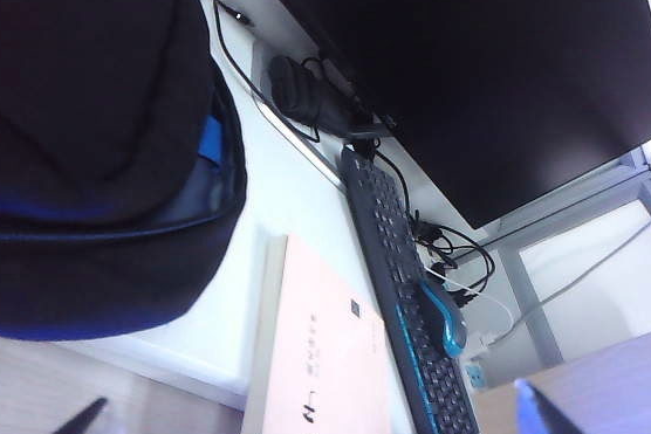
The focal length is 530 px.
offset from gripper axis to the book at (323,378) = Left by 0.026 m, down by 0.242 m.
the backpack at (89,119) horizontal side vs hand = Left.
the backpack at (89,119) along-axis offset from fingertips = 0.137 m.
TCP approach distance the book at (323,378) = 0.220 m.
